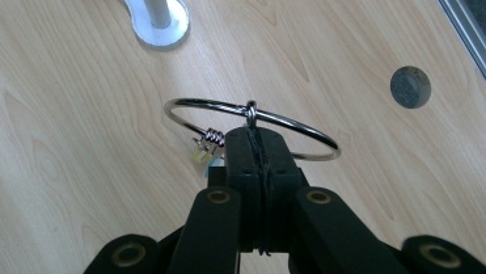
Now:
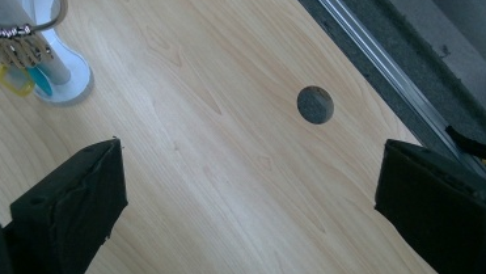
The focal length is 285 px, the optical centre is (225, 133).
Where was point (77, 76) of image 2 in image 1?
[177, 23]
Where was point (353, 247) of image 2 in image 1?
hidden
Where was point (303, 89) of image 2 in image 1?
[400, 68]
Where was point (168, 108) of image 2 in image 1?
[257, 67]
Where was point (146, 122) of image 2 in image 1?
[233, 78]
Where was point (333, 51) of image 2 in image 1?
[444, 30]
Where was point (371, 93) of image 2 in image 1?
[479, 84]
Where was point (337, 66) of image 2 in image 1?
[445, 47]
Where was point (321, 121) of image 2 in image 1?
[413, 105]
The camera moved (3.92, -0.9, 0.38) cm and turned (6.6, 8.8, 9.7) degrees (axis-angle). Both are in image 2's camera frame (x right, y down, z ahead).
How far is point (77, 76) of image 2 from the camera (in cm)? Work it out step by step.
Match in image 1: (177, 23)
Lens distortion: small
Corrected for the turn = (177, 23) rotated by (-6.6, -8.8, -9.7) degrees = (118, 69)
Shift in x = 118 − 77 = 41 px
Pixels from centre = 118 − 225 = -107 px
Depth = (focal length × move right − pixels from centre × move ahead) / shift = (285 × 3.92 − (-107) × 0.38) / 41 = (1117.2 − (-40.66)) / 41 = 1157.86 / 41 = 28.2 cm
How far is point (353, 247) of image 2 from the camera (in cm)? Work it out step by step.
Match in image 1: hidden, so can't triangulate
Depth ≈ 32.1 cm
